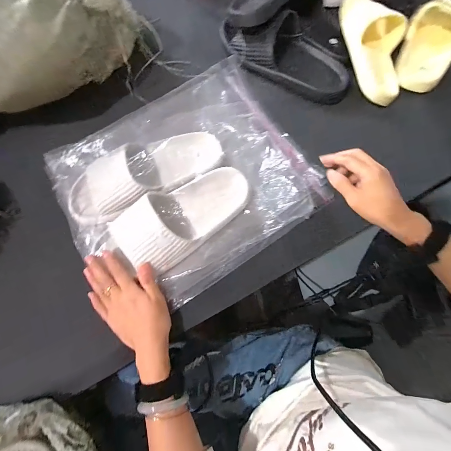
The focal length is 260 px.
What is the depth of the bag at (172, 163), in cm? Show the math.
Endpoints: (79, 252), (273, 122)
Real size: about 37.6 cm
Apparent size = sqrt((273 - 79)^2 + (252 - 122)^2) = 234 px
Distance = focal length * real size / apparent size = 260 * 37.6 / 234 = 41.8 cm
